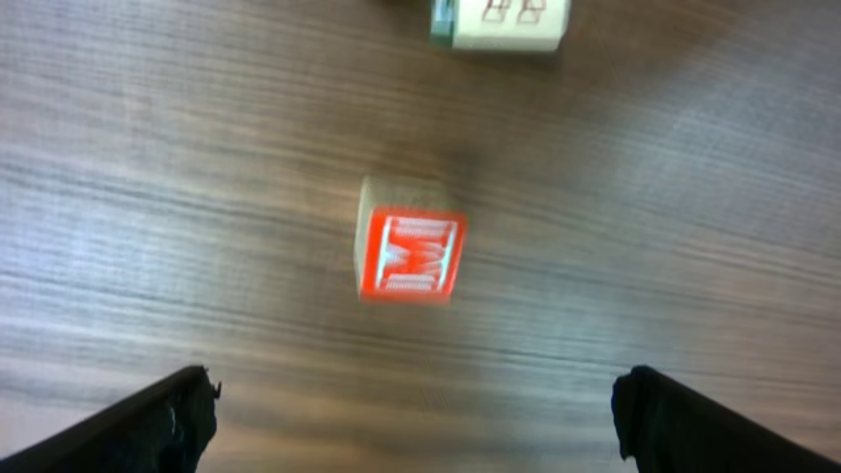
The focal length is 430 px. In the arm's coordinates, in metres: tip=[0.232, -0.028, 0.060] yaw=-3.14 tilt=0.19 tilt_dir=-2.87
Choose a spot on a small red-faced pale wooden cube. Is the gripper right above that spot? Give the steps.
Small red-faced pale wooden cube: pixel (410, 225)
Going straight down, the gripper lands at: (393, 292)
Gap right in the picture ≈ 0.005 m
Gap up in the picture ≈ 0.023 m
Picture right, in the arm's axes = (cos(yaw), sin(yaw)) = (cos(-3.14), sin(-3.14)) = (-1.000, -0.002)
Picture up, in the arm's axes = (-sin(yaw), cos(yaw)) = (0.002, -1.000)
Move = gap right × picture right + gap up × picture up = 0.005 × (-1.000, -0.002) + 0.023 × (0.002, -1.000) = (-0.005, -0.023) m
Goal = tip + move = (0.232, -0.028) + (-0.005, -0.023) = (0.227, -0.051) m
Length of the move = √((-0.005)² + (-0.023)²) = 0.024 m
Lined up (within 0.02 m)? 0.024 ≥ 0.02, so no
